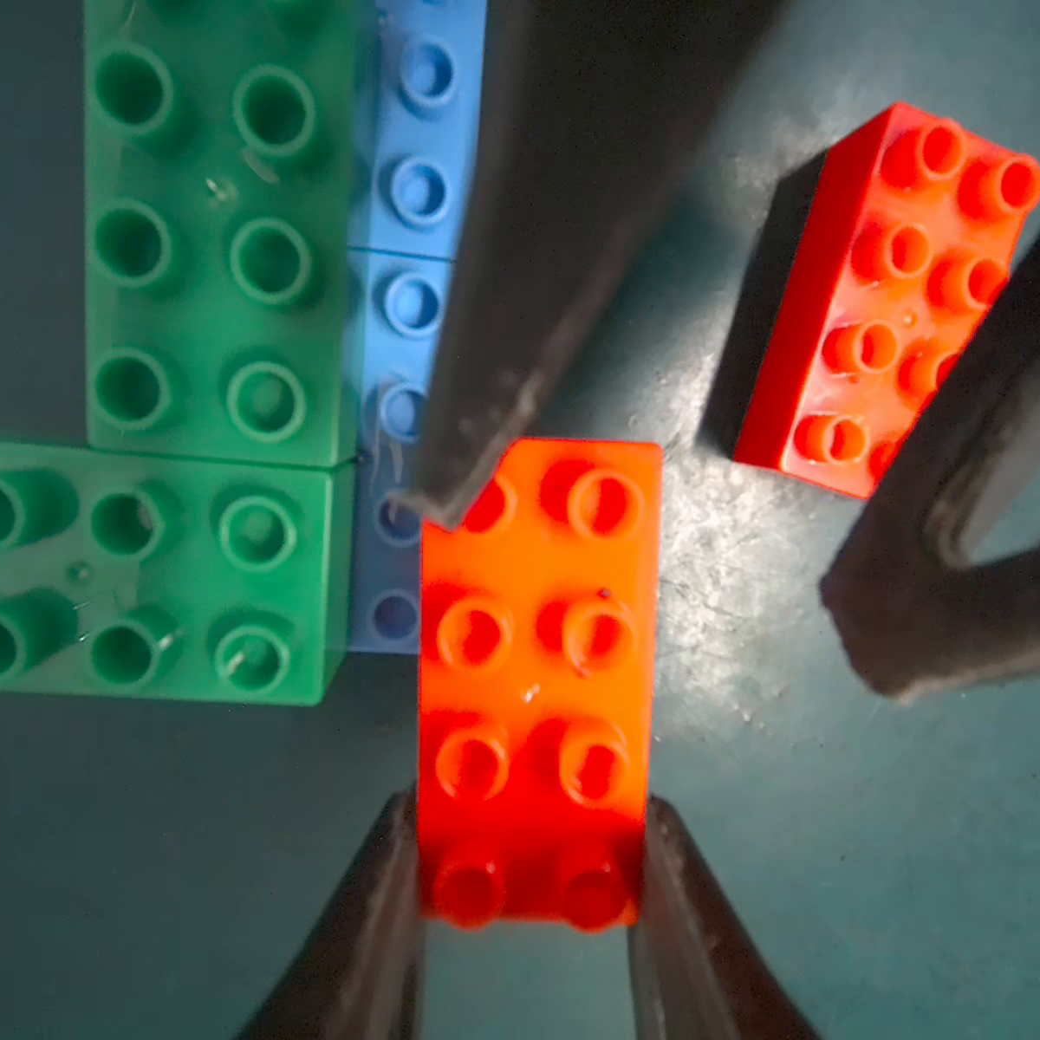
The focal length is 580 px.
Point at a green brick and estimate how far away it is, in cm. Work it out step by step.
Pixel: (35, 568)
Opposite edges: (64, 693), (76, 448)
Size in pixels = √((76 − 64)² + (693 − 448)²) = 245 px
Physical size ≈ 3.0 cm
Distance = focal length × physical size / size in pixels = 580 × 3.0 / 245 = 7.1 cm
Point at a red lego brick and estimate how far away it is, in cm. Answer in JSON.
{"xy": [925, 200], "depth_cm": 10.6}
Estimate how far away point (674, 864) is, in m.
0.071
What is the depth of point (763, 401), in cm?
11.9
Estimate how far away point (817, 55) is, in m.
0.116
